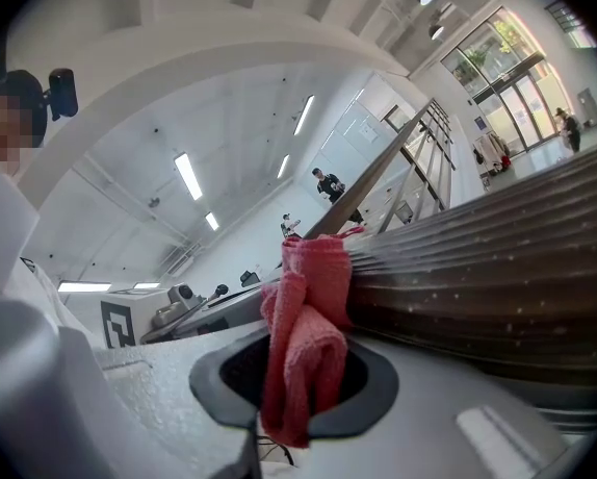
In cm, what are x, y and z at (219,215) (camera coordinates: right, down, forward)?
(-272.1, -85.6, 508.6)

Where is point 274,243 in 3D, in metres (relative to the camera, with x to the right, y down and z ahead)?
(-0.832, 0.122, 5.303)

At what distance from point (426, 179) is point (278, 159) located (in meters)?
5.73

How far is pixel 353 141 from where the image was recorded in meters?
4.01

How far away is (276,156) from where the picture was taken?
564.6cm

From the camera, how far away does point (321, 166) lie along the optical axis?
209.18 inches

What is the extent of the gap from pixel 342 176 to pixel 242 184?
355.7cm

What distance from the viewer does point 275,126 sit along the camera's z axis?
4064mm

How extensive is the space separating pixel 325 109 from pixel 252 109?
2.23m

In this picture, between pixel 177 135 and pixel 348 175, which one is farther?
pixel 348 175

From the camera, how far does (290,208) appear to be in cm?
579.7

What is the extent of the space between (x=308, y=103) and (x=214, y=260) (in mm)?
5120

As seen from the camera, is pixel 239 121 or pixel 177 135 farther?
pixel 239 121

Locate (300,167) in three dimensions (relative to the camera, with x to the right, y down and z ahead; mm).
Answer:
(62, -2854, 5884)

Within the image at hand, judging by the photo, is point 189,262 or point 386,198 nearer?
point 386,198

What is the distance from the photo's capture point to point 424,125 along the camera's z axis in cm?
141.4

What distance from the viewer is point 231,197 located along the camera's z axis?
535.1 cm

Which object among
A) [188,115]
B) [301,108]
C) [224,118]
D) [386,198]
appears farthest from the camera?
[301,108]

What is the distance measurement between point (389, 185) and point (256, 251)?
4459 mm

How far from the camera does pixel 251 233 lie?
528.2 centimetres

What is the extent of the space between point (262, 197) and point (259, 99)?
10.738 feet

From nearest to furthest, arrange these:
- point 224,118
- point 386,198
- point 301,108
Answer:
1. point 224,118
2. point 386,198
3. point 301,108

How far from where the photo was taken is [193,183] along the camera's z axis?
2.23 meters
